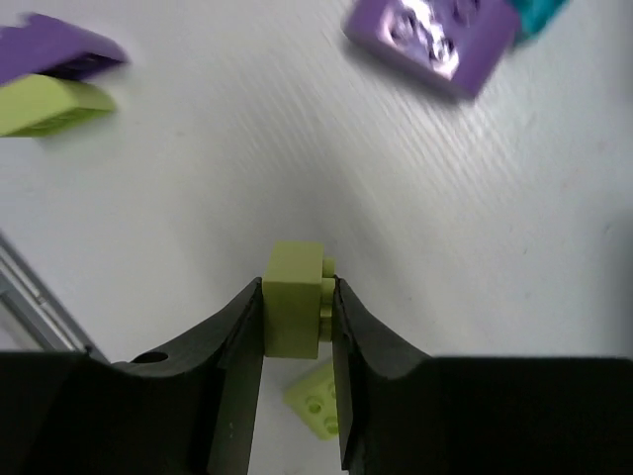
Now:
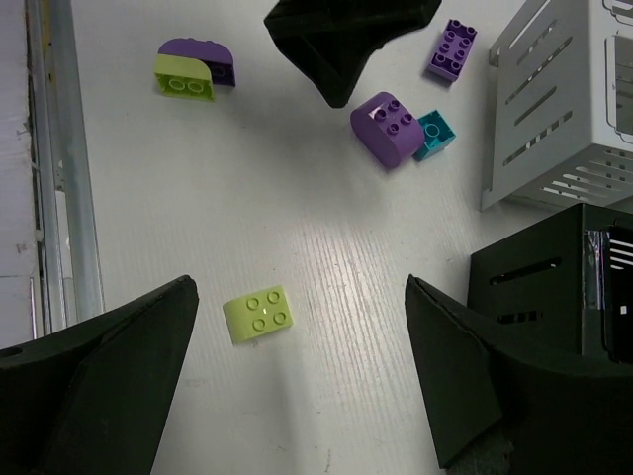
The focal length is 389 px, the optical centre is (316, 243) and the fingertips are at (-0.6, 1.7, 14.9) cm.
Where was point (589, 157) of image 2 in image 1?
out of view
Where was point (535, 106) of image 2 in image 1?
out of view
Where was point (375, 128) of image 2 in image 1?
[400, 56]
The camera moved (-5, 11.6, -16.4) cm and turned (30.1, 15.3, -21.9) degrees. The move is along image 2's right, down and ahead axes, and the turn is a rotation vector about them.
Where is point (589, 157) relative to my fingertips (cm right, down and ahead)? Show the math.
Match in image 1: out of view, so can't triangulate
Estimated depth ~ 24.7 cm
Right of the camera ~ 17.6 cm
Down from the camera ~ -5.5 cm
From the fingertips = (right, down, depth) - fingertips = (17.6, -5.5, 24.7) - (-0.6, 1.7, 14.9) = (18.2, -7.2, 9.8) cm
If I closed now, would that point be between the fingertips? no
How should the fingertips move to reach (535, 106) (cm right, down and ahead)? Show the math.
Match in image 1: out of view, so can't triangulate
Estimated depth ~ 30.2 cm
Right of the camera ~ 17.2 cm
Down from the camera ~ -10.8 cm
From the fingertips = (right, down, depth) - fingertips = (17.2, -10.8, 30.2) - (-0.6, 1.7, 14.9) = (17.8, -12.5, 15.3) cm
If I closed now, would that point be between the fingertips? no
